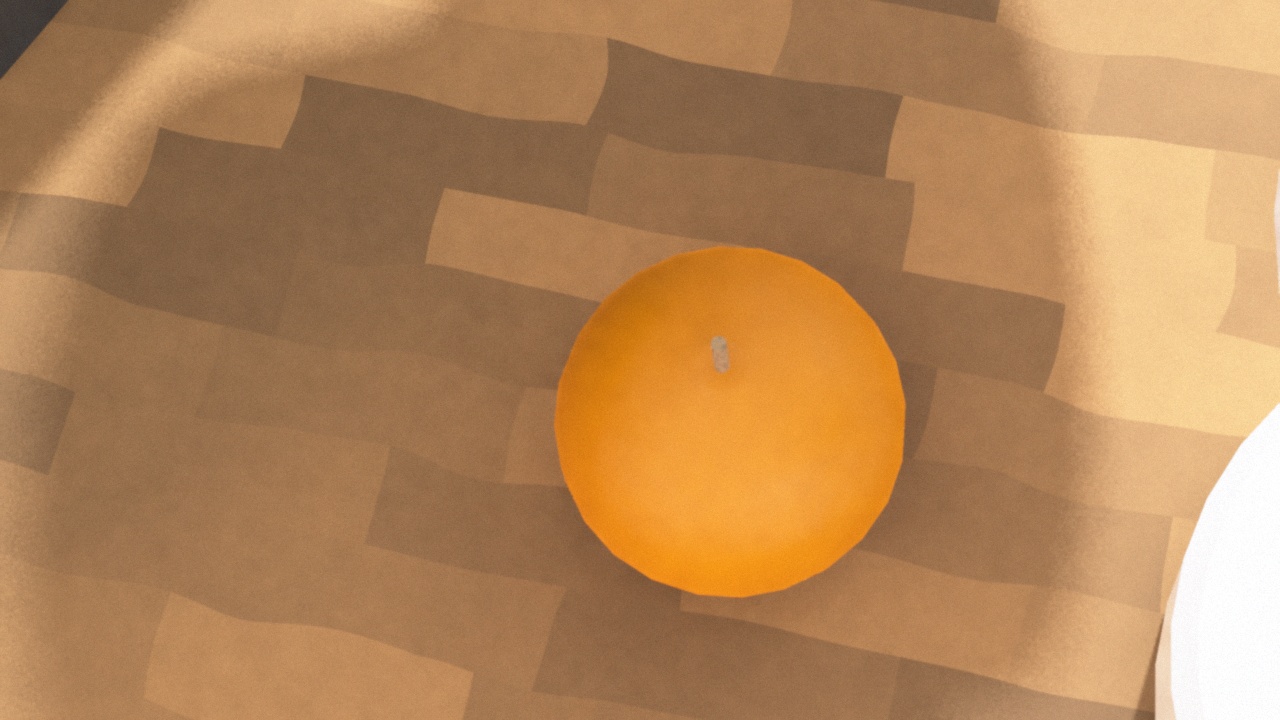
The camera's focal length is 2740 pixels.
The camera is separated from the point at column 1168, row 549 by 486 mm.
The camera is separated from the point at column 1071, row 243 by 507 mm.
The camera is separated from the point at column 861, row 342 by 455 mm.
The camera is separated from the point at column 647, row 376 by 447 mm.
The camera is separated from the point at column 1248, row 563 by 448 mm.
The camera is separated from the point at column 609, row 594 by 491 mm.
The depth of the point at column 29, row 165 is 530 mm.
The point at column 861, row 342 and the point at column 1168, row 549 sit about 74 mm from each other.
